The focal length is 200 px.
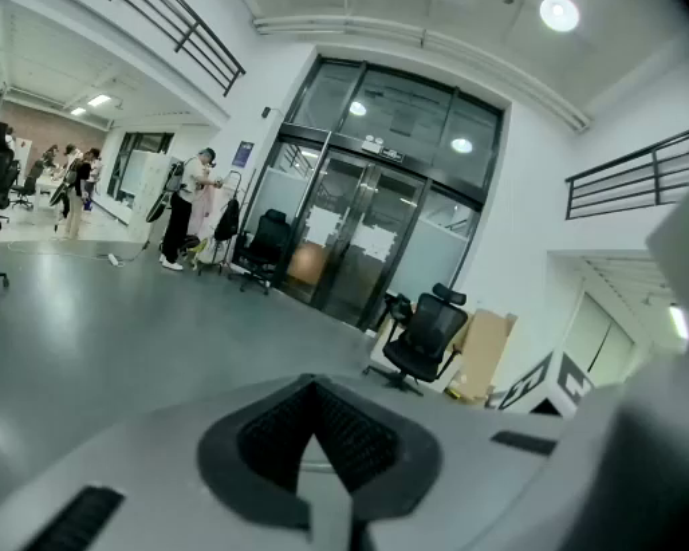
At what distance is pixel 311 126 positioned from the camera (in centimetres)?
290.2

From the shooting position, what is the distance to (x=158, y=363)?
0.854m

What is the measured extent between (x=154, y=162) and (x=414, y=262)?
15.356 feet

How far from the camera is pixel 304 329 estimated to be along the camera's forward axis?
2.316 m

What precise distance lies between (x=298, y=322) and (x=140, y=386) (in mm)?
1817

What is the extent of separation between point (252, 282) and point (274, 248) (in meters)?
0.655

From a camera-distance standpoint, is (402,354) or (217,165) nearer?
(402,354)

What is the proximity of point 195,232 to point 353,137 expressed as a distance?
2.855 meters

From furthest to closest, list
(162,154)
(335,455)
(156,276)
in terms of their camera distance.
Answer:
(162,154), (156,276), (335,455)

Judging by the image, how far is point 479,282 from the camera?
2.526 meters

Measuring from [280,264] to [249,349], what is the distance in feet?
5.979

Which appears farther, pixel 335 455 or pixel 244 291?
pixel 244 291

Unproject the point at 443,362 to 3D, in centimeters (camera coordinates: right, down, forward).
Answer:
(102.5, 88.3, 191.7)

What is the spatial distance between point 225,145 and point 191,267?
2145 mm

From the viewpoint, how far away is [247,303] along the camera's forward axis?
7.375 ft

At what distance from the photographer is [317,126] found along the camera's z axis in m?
2.893

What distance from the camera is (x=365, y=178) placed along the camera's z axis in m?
2.950

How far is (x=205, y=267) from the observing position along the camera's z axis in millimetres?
2611

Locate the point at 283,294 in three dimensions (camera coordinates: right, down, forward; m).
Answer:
(-0.987, 0.308, 3.168)

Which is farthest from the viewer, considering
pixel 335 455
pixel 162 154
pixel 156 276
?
pixel 162 154

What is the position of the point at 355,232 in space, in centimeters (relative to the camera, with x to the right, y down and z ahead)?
(17.9, -65.0, 303.9)

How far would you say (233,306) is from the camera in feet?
6.612

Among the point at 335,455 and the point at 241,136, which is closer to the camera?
the point at 335,455
